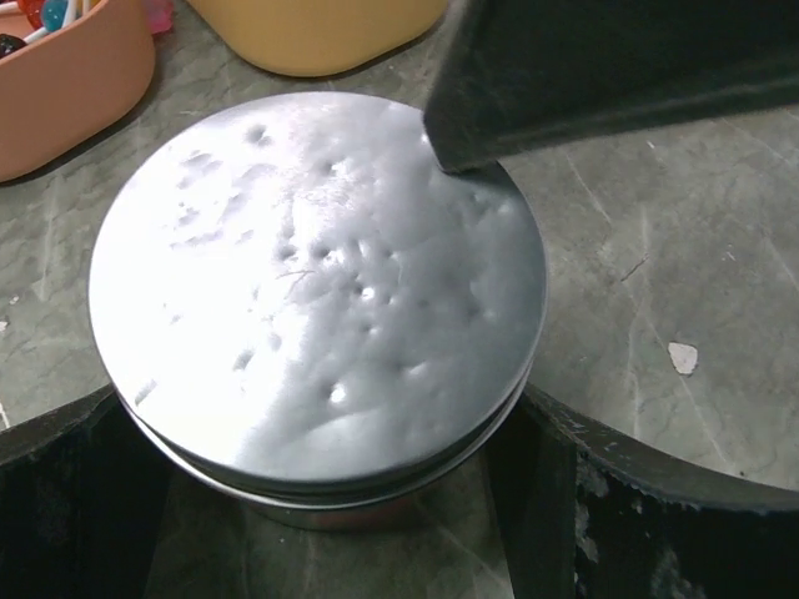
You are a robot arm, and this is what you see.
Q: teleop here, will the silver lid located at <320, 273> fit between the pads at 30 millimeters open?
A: no
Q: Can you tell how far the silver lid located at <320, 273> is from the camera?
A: 9.0 centimeters
